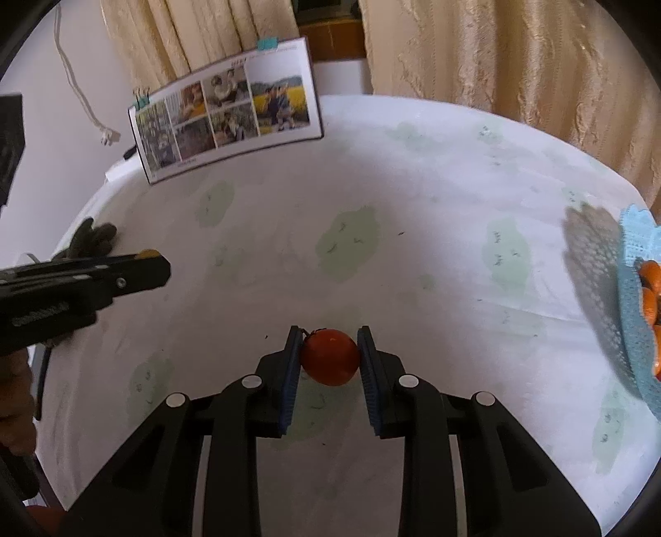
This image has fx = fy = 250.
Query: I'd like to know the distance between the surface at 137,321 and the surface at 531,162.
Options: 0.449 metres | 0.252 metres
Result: 0.449 metres
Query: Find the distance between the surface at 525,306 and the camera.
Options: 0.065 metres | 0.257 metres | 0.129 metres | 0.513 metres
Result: 0.129 metres
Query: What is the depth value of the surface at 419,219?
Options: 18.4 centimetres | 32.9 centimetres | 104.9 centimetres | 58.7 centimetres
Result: 18.4 centimetres
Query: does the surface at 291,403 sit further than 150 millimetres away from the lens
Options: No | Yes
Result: No
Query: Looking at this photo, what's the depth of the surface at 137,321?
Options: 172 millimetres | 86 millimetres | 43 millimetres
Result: 172 millimetres
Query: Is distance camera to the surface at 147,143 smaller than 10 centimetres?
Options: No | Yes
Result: No
